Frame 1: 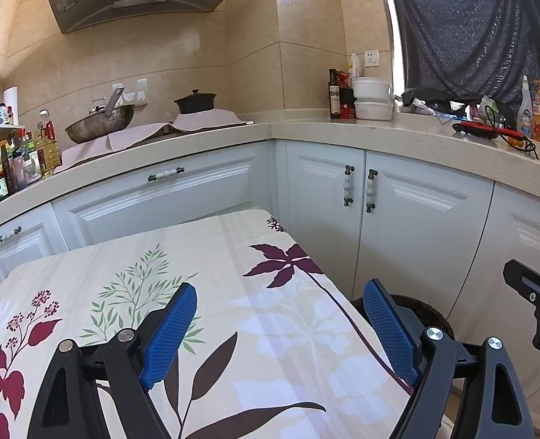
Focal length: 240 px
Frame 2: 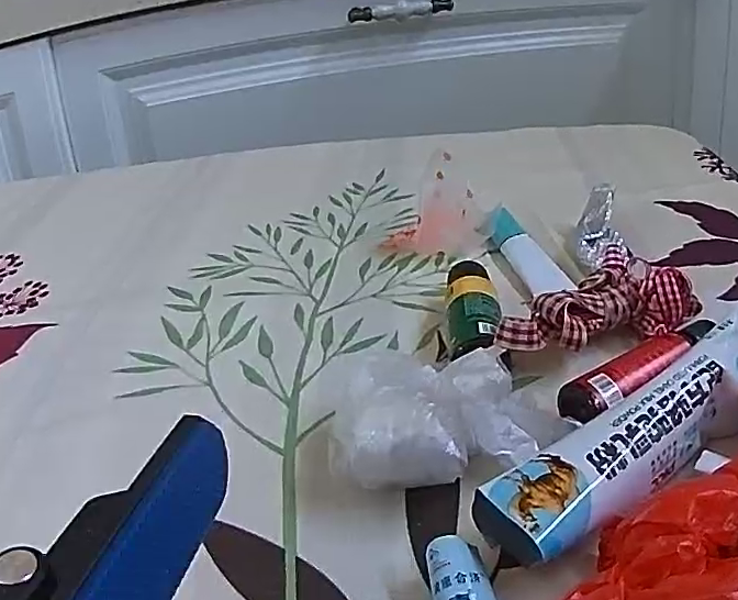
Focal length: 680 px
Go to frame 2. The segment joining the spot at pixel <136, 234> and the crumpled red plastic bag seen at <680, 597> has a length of 38.7 centimetres.
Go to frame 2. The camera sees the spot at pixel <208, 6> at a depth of 65.1 centimetres.
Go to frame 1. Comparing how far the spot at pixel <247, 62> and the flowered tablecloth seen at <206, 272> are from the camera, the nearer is the flowered tablecloth seen at <206, 272>.
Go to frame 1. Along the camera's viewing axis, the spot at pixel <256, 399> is 16.5 centimetres out.
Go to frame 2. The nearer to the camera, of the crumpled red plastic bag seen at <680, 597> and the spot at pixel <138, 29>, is the crumpled red plastic bag seen at <680, 597>.
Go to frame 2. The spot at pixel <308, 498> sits 21.8 centimetres from the camera.
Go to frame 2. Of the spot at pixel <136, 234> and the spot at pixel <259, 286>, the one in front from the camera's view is the spot at pixel <259, 286>.
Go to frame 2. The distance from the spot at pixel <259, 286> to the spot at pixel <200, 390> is 8.3 centimetres.
